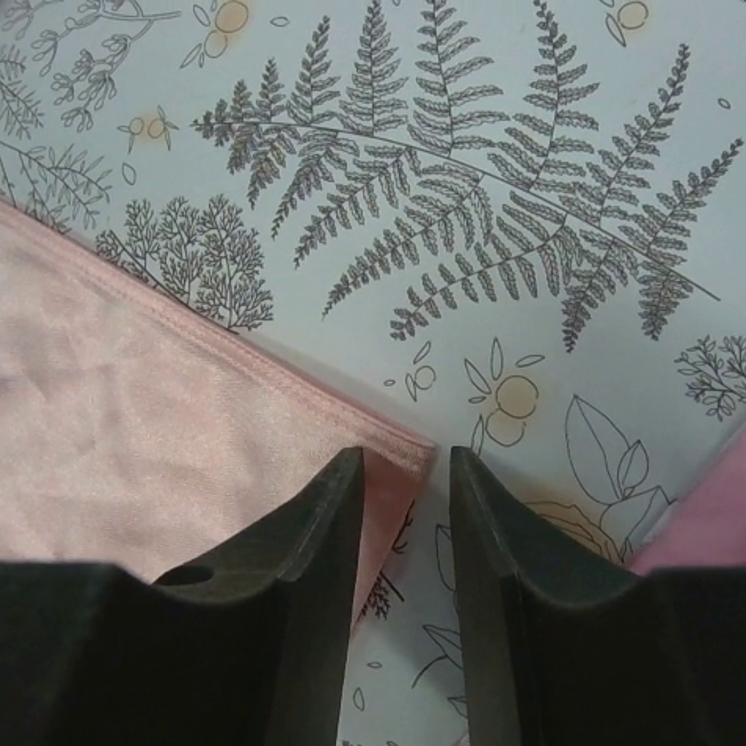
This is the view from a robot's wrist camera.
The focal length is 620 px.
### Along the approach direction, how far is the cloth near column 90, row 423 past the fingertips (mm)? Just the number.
34

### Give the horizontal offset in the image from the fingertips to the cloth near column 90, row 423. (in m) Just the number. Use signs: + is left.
0.101

